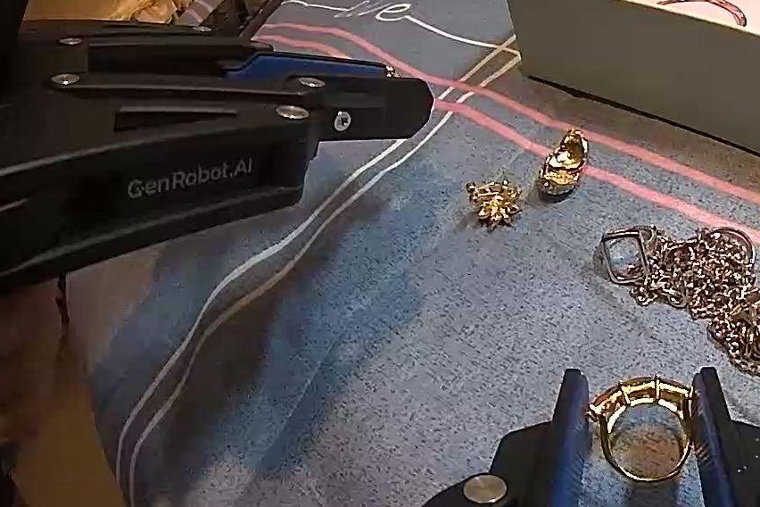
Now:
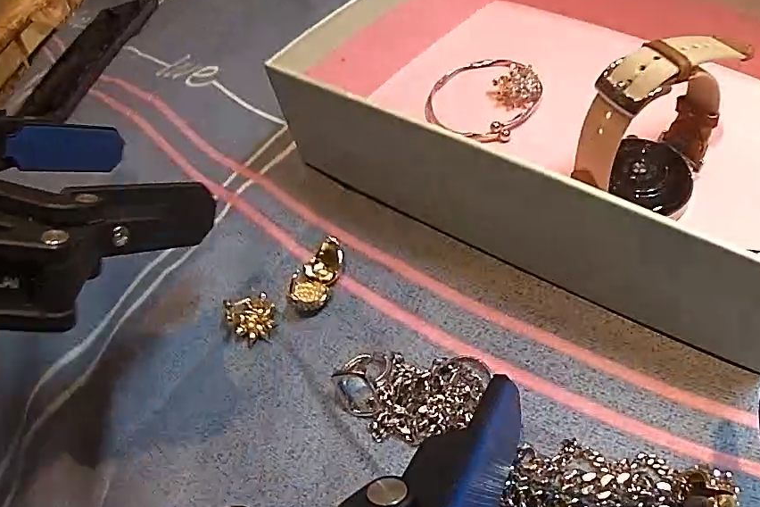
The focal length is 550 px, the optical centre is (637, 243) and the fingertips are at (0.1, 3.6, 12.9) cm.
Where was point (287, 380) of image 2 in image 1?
[538, 256]
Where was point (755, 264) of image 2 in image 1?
out of view
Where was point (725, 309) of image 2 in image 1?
out of view
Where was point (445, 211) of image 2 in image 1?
[689, 105]
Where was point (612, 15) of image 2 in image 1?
out of view
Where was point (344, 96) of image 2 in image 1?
out of view
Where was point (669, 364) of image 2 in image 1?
out of view
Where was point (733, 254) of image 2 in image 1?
out of view
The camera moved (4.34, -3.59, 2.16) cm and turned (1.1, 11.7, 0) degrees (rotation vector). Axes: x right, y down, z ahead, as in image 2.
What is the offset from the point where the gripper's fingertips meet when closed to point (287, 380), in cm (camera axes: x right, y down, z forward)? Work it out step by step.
In image 1: (538, 256)
Lens distortion: too large to triangulate
Depth ≈ 14.3 cm
Right of the camera ≈ -11.0 cm
Down from the camera ≈ 4.3 cm
Offset = (right, down, depth) - fingertips = (-11.0, 4.3, 14.3) - (0.1, 3.6, 12.9) = (-11.1, 0.7, 1.4) cm
Between the fingers? no
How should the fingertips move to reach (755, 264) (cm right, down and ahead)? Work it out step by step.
In image 1: out of view, so can't triangulate
Depth ≈ 12.7 cm
Right of the camera = (x - centre x) * depth / focal length = (755 - 637) * 12.7 / 550 = 2.7 cm
Down from the camera = (y - centre y) * depth / focal length = (264 - 243) * 12.7 / 550 = 0.5 cm
Offset = (right, down, depth) - fingertips = (2.7, 0.5, 12.7) - (0.1, 3.6, 12.9) = (2.6, -3.1, -0.2) cm
Between the fingers? no
